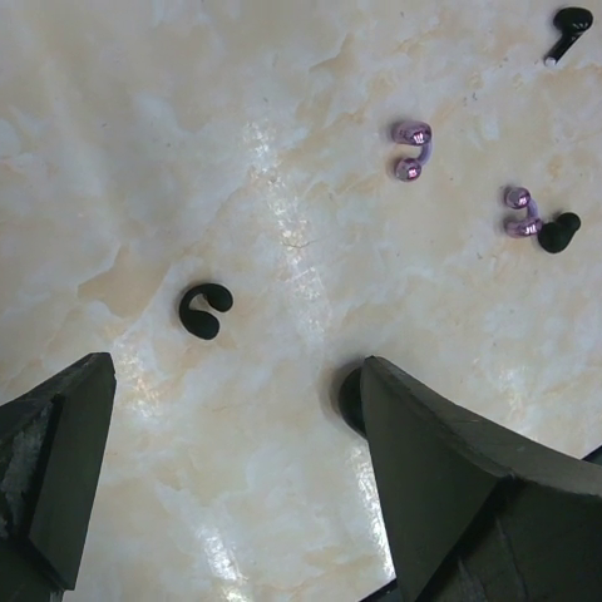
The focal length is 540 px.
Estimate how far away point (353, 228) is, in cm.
28.2
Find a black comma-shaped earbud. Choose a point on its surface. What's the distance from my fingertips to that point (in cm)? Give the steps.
Where the fingertips would meet: pixel (233, 371), depth ≈ 14.9 cm
Black comma-shaped earbud: pixel (200, 322), depth ≈ 25.5 cm
Ahead = object depth − fingertip depth = 25.5 − 14.9 = 10.6 cm
Right of the fingertips ≈ -1.6 cm
Down from the fingertips ≈ -0.9 cm
Distance = √(ahead² + right² + down²) = √(10.6² + (-1.6)² + (-0.9)²) = 10.8 cm
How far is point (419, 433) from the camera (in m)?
0.101
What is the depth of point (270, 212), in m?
0.265
